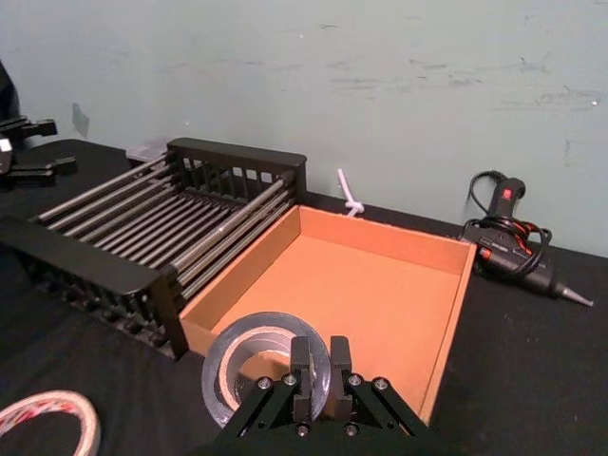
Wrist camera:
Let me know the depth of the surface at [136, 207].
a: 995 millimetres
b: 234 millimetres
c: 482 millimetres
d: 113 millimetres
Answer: c
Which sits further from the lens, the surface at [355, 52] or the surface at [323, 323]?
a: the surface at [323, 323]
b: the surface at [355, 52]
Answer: b
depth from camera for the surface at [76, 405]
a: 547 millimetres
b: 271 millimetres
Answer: b
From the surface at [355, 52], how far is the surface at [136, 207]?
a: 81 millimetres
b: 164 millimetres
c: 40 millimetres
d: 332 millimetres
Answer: d
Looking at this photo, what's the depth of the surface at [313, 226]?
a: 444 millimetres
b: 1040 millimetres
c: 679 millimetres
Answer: a
